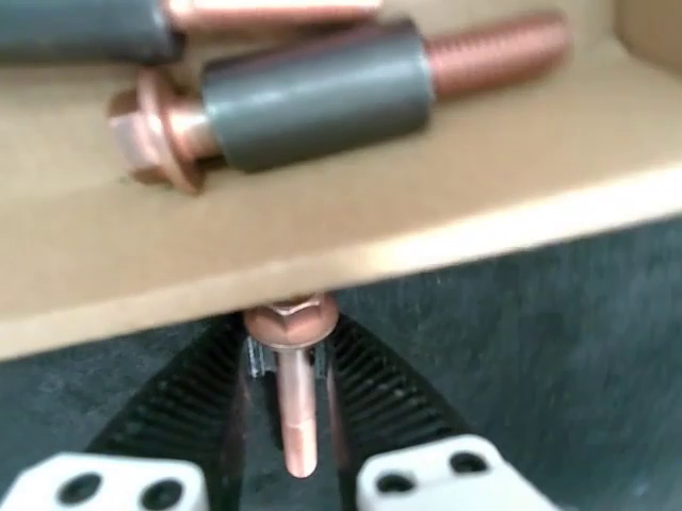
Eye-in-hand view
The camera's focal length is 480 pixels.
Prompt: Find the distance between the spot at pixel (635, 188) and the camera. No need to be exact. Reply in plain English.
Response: The image puts the spot at pixel (635, 188) at a depth of 0.06 m.

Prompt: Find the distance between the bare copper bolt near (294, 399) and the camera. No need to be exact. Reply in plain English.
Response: The image puts the bare copper bolt near (294, 399) at a depth of 0.12 m.

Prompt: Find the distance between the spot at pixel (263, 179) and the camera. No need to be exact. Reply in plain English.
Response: The image puts the spot at pixel (263, 179) at a depth of 0.09 m.

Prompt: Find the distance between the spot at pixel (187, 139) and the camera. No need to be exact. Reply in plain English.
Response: The image puts the spot at pixel (187, 139) at a depth of 0.09 m.

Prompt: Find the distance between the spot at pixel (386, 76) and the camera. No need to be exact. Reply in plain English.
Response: The image puts the spot at pixel (386, 76) at a depth of 0.08 m.

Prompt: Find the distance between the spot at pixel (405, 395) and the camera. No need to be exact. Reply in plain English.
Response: The image puts the spot at pixel (405, 395) at a depth of 0.09 m.

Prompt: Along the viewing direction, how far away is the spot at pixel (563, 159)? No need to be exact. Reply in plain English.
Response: In camera coordinates, the spot at pixel (563, 159) has a depth of 0.07 m.

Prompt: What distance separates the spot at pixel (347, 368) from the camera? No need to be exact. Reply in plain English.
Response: From the lens, the spot at pixel (347, 368) is about 0.10 m away.

